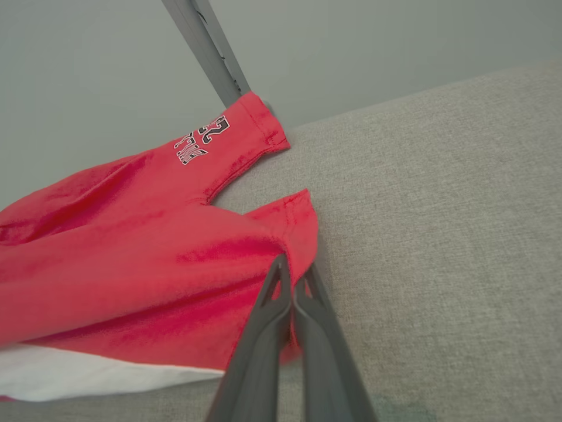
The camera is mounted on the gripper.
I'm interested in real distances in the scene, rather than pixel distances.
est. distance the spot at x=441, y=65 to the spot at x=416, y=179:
40 cm
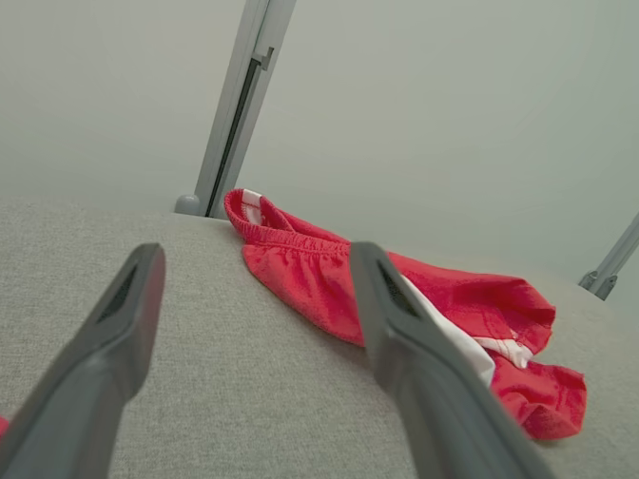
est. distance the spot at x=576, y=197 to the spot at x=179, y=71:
87 cm
